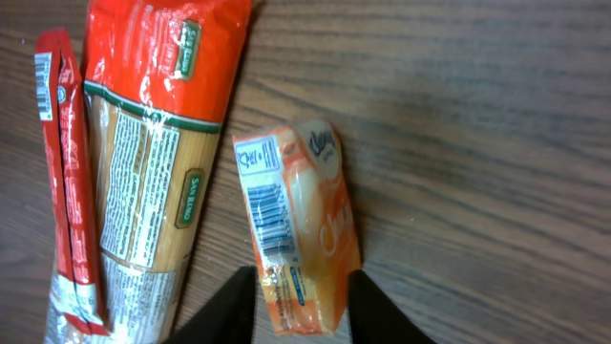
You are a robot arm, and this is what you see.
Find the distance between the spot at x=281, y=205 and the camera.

About 10.5 cm.

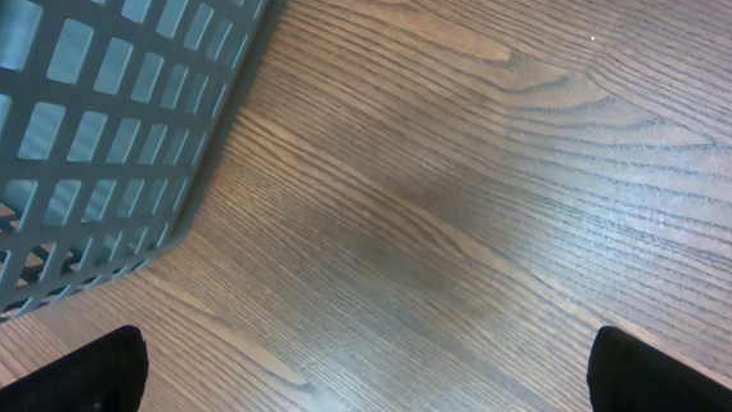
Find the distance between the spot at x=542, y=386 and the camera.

About 28.3 cm.

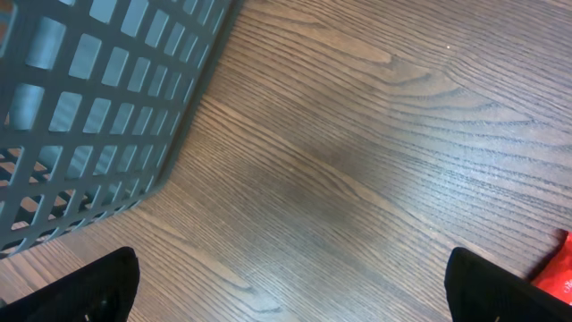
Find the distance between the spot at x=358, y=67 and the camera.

About 28.9 cm.

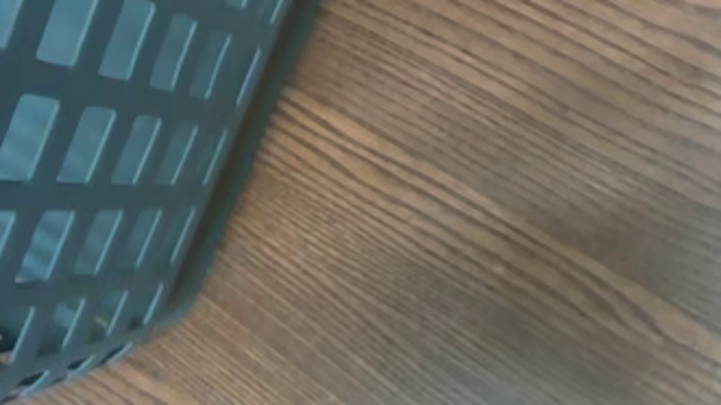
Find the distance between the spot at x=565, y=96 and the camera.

About 29.4 cm.

